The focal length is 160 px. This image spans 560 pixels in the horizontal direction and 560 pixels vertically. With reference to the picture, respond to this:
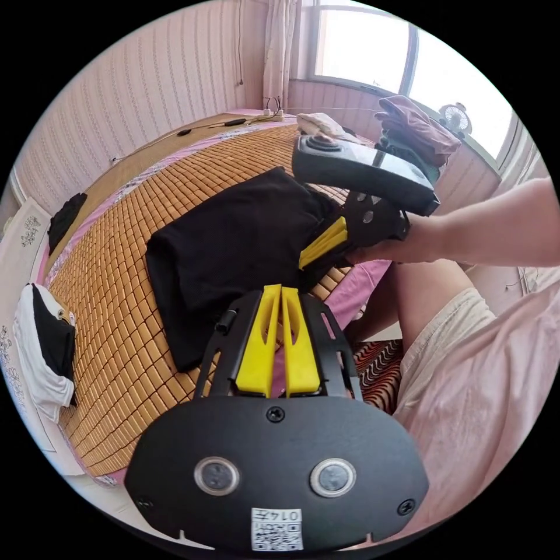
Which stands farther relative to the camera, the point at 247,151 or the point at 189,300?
the point at 247,151

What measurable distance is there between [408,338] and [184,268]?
425 mm

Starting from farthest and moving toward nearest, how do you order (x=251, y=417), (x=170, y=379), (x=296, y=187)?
(x=296, y=187), (x=170, y=379), (x=251, y=417)

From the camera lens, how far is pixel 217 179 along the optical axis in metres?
0.416

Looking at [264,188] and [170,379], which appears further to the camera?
[264,188]

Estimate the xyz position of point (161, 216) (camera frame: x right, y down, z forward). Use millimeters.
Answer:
(-328, -188, 351)

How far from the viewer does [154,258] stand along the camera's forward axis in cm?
28.4

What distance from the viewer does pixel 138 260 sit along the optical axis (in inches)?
11.46

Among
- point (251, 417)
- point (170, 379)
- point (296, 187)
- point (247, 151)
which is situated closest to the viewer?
point (251, 417)

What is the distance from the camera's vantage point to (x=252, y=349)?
0.074 meters

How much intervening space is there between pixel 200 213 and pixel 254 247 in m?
0.163

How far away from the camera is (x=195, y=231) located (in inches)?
11.67

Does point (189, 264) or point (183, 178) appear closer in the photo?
point (189, 264)

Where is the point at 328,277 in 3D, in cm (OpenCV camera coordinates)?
(7.9, -1.4, 27.7)

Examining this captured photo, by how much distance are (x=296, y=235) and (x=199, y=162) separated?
0.544 metres

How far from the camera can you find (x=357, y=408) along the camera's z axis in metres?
0.046

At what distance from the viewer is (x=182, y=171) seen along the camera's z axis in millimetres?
450

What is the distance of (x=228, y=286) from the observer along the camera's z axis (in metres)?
0.251

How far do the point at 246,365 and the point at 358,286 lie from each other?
27.4 centimetres

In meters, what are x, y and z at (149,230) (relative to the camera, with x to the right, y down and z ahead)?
(-0.350, -0.145, 0.333)

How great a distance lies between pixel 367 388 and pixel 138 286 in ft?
1.590

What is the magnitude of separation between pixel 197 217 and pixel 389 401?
0.506 m

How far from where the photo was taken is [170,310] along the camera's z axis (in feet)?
0.785
